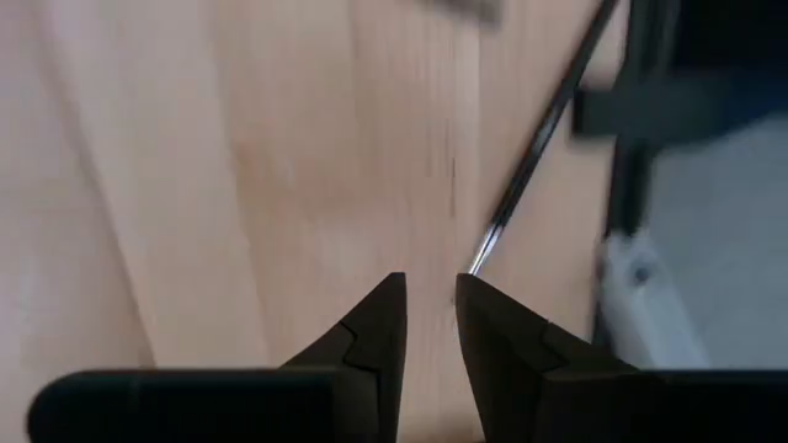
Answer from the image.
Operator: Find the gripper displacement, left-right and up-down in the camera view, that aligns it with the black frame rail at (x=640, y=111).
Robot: 0.092 m right and 0.044 m up
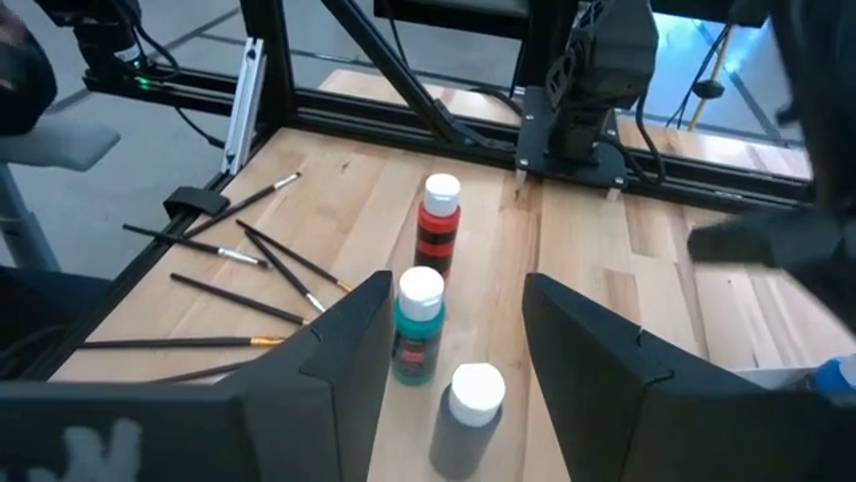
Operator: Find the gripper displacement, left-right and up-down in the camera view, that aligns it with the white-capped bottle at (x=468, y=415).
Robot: 0.011 m right and 0.100 m down
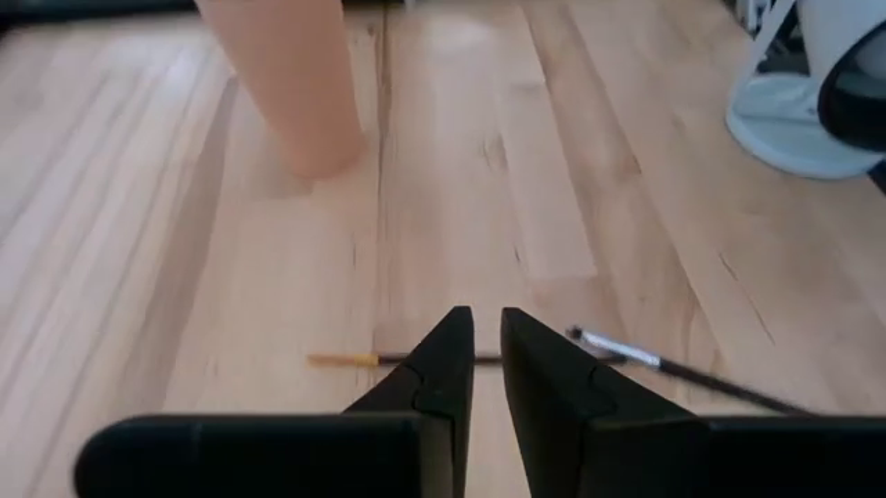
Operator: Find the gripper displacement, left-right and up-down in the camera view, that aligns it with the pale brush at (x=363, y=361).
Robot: 0.056 m left and 0.082 m down
